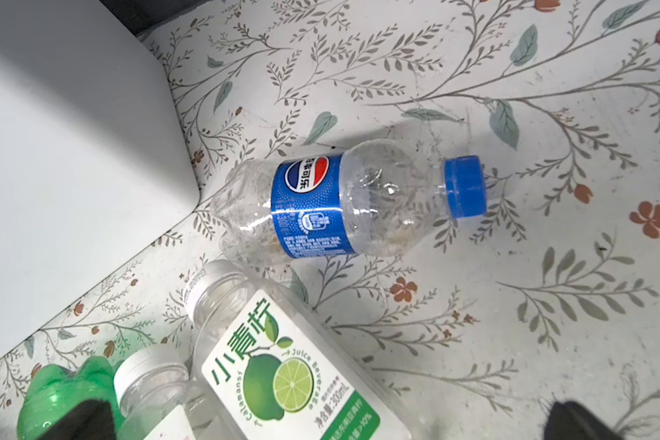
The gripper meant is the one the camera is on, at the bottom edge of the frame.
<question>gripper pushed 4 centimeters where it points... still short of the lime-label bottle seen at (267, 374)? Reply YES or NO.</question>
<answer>YES</answer>
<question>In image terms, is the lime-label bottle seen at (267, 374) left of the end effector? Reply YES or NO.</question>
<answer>YES</answer>
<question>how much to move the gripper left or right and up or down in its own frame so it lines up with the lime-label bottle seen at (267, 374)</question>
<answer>left: 2.9 centimeters and down: 9.9 centimeters</answer>
